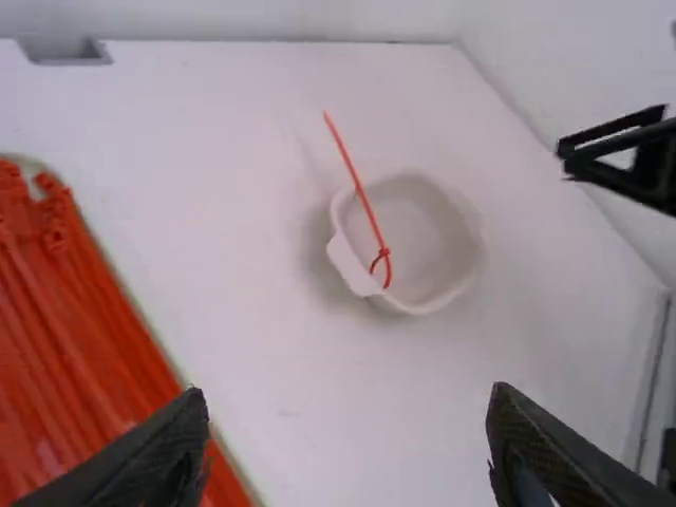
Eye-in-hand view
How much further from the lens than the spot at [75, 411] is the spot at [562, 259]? 16.8in farther.
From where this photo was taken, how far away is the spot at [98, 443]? I'd say 8.9in.
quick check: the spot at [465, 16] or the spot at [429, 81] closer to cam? That would be the spot at [429, 81].
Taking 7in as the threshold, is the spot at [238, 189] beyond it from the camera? yes
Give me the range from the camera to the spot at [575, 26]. The camera is 30.9in from the spot at [575, 26].
